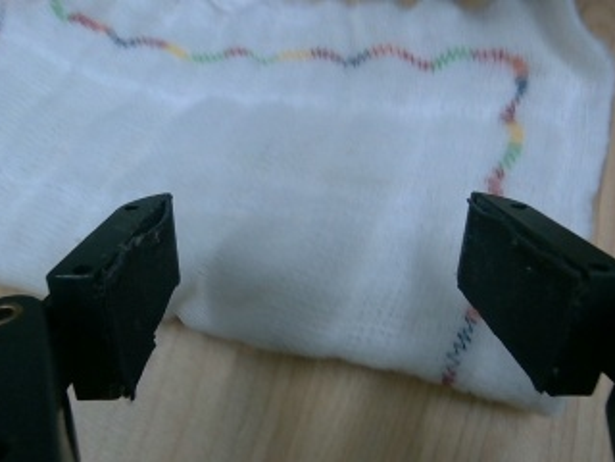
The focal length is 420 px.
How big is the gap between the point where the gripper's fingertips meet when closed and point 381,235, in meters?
0.03

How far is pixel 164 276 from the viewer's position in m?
0.09

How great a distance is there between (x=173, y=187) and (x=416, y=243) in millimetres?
86

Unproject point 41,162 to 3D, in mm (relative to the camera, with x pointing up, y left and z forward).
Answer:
(26, 103, 156)

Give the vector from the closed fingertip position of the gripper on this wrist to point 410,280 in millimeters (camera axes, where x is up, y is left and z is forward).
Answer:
(-13, -26, 19)

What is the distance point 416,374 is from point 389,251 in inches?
1.49

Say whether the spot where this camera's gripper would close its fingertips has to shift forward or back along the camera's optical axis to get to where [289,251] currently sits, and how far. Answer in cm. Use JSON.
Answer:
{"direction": "forward", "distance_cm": 2.4}

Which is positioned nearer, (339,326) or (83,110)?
(339,326)

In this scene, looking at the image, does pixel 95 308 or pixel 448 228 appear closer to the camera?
pixel 95 308

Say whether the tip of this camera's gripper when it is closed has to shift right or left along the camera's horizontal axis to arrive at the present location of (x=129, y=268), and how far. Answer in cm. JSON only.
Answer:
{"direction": "left", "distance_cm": 3.7}

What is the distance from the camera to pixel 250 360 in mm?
124

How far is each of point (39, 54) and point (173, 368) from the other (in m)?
0.15

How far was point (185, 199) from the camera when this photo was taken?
14.5 cm

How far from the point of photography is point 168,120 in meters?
0.16

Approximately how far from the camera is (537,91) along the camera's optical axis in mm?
158

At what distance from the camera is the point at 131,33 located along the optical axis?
0.18 m

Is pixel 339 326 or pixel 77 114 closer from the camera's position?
pixel 339 326

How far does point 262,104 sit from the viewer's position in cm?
16.2

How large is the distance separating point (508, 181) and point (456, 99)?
3.8 centimetres

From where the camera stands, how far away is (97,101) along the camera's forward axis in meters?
0.17

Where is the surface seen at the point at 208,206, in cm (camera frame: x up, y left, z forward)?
(0.8, 3.4, 14.3)

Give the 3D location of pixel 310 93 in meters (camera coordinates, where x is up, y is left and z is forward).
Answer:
(0.054, -0.001, 0.163)

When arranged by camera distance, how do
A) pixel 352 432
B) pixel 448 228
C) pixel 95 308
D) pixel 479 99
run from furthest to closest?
1. pixel 479 99
2. pixel 448 228
3. pixel 352 432
4. pixel 95 308

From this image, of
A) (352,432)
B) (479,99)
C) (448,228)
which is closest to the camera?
(352,432)

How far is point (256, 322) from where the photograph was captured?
0.13m

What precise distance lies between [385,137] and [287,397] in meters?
0.10
